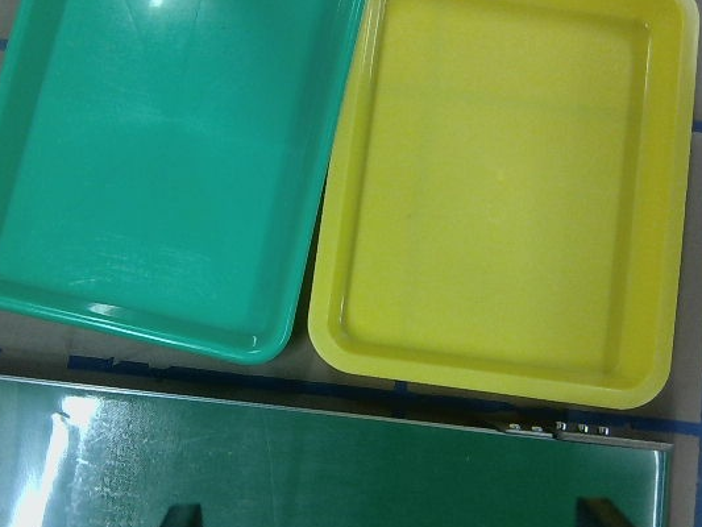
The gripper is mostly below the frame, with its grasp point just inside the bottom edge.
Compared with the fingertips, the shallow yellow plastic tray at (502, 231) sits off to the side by 11 cm to the right.
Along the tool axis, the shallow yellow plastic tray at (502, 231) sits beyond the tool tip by 32 cm.
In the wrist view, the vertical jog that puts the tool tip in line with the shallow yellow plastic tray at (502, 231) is 7 cm up.
